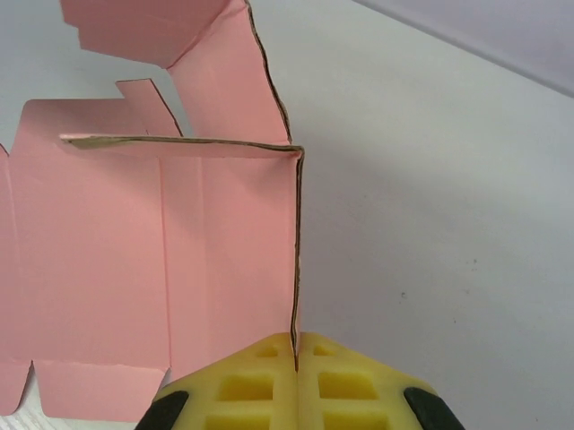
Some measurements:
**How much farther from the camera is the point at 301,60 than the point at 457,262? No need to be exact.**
by 11 centimetres

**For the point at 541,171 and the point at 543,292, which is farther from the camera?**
The point at 541,171 is deeper.

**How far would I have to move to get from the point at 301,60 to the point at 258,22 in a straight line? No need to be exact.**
Roughly 9 centimetres in a straight line.

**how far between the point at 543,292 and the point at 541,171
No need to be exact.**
Approximately 13 centimetres.

